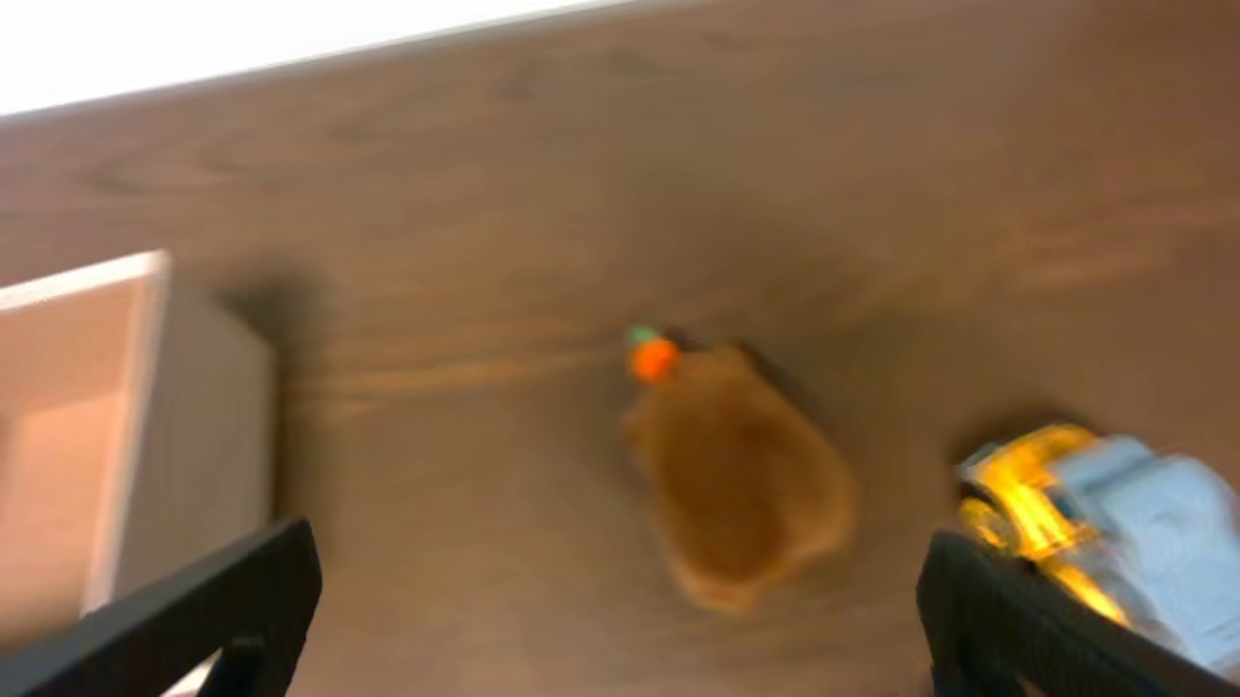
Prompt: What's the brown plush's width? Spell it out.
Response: eight centimetres

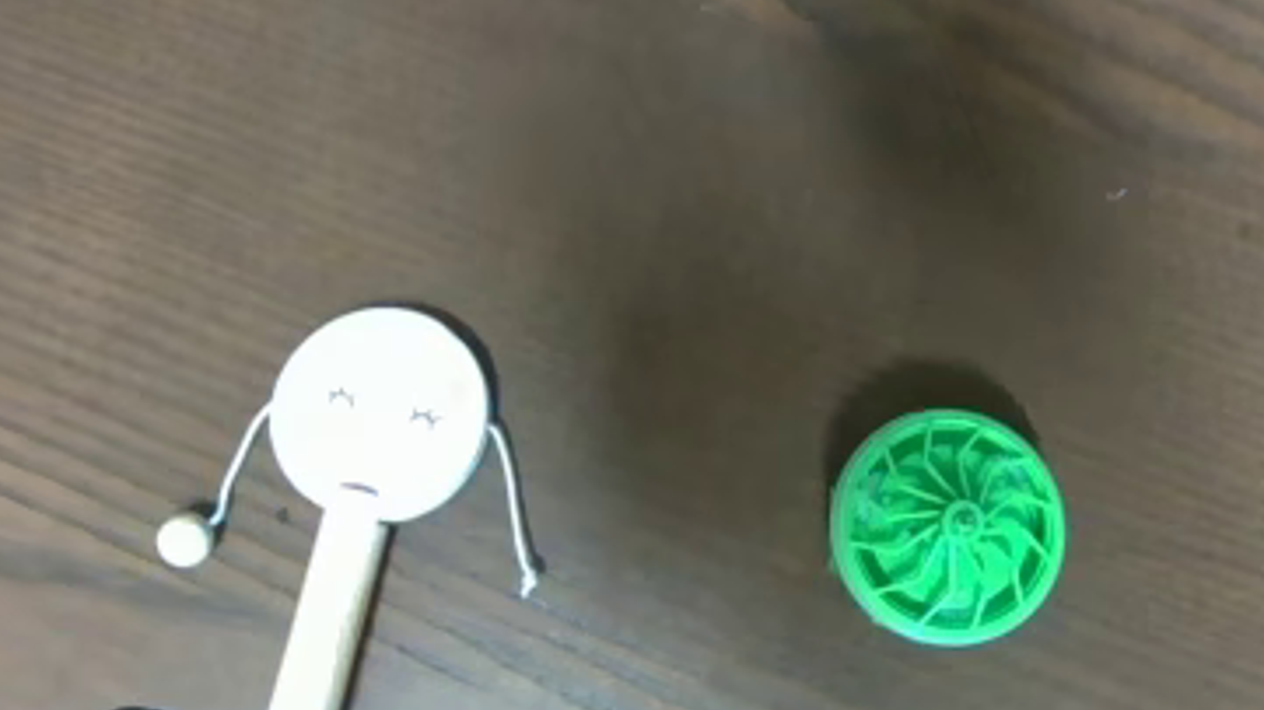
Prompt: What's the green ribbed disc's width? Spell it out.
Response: five centimetres

